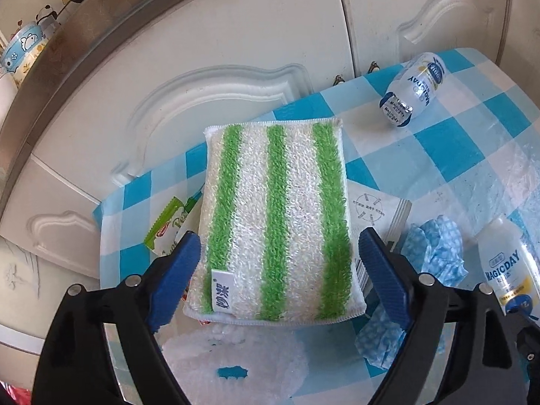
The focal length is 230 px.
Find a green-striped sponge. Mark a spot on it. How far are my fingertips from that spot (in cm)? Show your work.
Where the fingertips would meet: pixel (278, 231), depth ≈ 13.1 cm
Green-striped sponge: pixel (275, 214), depth ≈ 12.3 cm
Ahead = object depth − fingertip depth = 12.3 − 13.1 = -0.8 cm
Right of the fingertips ≈ -0.2 cm
Down from the fingertips ≈ -1.1 cm
Straight-line distance = √(ahead² + right² + down²) = √((-0.8)² + (-0.2)² + (-1.1)²) = 1.4 cm
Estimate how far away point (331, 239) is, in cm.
11.5
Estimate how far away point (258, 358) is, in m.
0.127
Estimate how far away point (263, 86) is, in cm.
23.7
